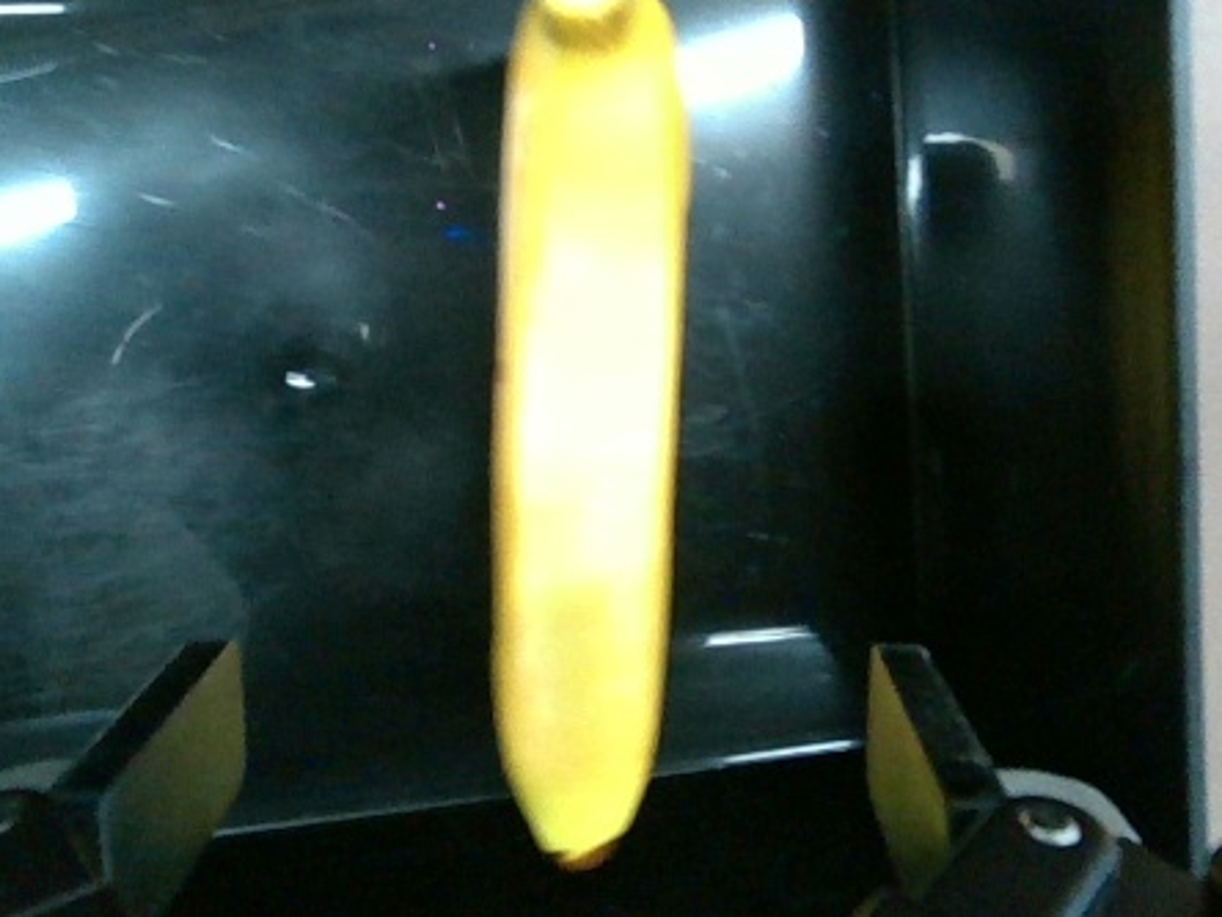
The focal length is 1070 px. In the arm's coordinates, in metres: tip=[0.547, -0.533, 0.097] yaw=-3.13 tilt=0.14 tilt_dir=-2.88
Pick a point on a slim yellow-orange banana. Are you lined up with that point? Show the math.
Slim yellow-orange banana: pixel (595, 400)
Spot straight below the gripper: (535, 583)
Offset right in the picture ≈ 0.014 m
Offset up in the picture ≈ 0.038 m
Picture right, in the arm's axes = (cos(yaw), sin(yaw)) = (cos(-3.13), sin(-3.13)) = (-1.000, -0.012)
Picture up, in the arm's axes = (-sin(yaw), cos(yaw)) = (0.012, -1.000)
Move = offset right × picture right + offset up × picture up = 0.014 × (-1.000, -0.012) + 0.038 × (0.012, -1.000) = (-0.014, -0.038) m
New position = tip + move = (0.547, -0.533) + (-0.014, -0.038) = (0.533, -0.571) m
Distance to move = √((-0.014)² + (-0.038)²) = 0.040 m
Lined up (within 0.02 m)? 0.040 ≥ 0.02, so no
